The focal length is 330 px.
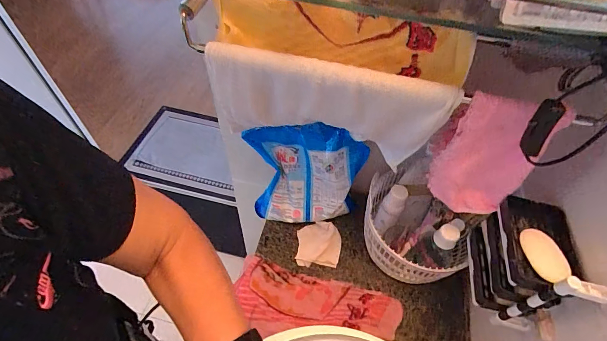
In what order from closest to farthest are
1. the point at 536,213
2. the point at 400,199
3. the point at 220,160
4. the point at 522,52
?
the point at 522,52 < the point at 536,213 < the point at 400,199 < the point at 220,160

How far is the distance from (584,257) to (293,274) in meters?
0.472

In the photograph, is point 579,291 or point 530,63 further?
point 530,63

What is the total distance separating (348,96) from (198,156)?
1484 mm

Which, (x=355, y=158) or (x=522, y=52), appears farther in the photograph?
(x=355, y=158)

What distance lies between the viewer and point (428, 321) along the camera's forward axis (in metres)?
0.651

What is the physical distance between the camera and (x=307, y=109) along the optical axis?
49.3cm

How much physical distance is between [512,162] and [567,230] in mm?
116

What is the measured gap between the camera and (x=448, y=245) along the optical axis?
563 millimetres

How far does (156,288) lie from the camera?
1.106 feet

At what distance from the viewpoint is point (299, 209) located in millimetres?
720

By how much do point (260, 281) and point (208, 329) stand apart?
0.361 meters

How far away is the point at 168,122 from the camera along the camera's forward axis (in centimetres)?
190.7

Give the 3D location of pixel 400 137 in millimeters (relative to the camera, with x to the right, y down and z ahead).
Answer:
(141, -48, 482)

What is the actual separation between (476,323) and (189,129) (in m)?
1.626

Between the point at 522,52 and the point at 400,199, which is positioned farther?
the point at 400,199

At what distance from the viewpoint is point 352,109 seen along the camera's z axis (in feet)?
1.517

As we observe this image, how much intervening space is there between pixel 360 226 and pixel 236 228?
2.979ft

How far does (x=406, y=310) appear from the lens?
65.8 centimetres

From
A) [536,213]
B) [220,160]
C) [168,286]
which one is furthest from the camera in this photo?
[220,160]

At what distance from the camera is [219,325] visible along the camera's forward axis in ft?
1.045

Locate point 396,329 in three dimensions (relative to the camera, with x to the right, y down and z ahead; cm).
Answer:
(17.7, 30.3, 63.2)

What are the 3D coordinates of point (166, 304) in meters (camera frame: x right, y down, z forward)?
(-0.138, 0.135, 0.335)
